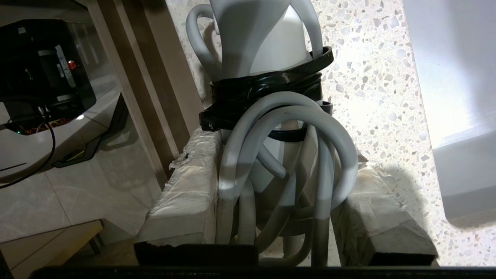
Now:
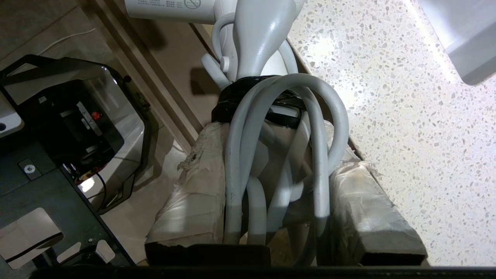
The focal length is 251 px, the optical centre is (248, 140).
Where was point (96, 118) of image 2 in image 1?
[72, 68]
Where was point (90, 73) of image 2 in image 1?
[76, 16]
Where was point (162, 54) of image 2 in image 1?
[155, 19]
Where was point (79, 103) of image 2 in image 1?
[58, 46]
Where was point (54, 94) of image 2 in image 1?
[35, 28]
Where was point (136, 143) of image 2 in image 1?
[107, 107]
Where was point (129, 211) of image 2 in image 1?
[95, 168]
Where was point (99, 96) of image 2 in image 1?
[79, 45]
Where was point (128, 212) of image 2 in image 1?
[94, 169]
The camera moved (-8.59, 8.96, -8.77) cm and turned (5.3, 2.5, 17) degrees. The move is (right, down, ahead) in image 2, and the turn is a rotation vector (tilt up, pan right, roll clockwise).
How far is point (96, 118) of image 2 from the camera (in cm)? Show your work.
Same point in image 1: (72, 68)
Lens distortion: small
Corrected for the turn = (72, 68) rotated by (-5.3, -2.5, -17) degrees = (47, 147)
Parallax in x = 47 - 96 = -49 px
Pixels from centre = 47 - 248 = -201 px
Depth = (focal length × move right - pixels from centre × move ahead) / parallax = (251 × (-8.59) - (-201) × (-8.77)) / (-49) = (-2156.09 - 1762.77) / (-49) = -3918.86 / (-49) = 80.0 cm
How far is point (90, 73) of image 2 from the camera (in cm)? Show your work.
Same point in image 1: (76, 16)
Lens distortion: small
Corrected for the turn = (76, 16) rotated by (-5.3, -2.5, -17) degrees = (39, 96)
Parallax in x = 39 - 90 = -51 px
Pixels from centre = 39 - 248 = -209 px
Depth = (focal length × move right - pixels from centre × move ahead) / parallax = (251 × (-8.59) - (-209) × (-8.77)) / (-51) = (-2156.09 - 1832.93) / (-51) = -3989.02 / (-51) = 78.2 cm
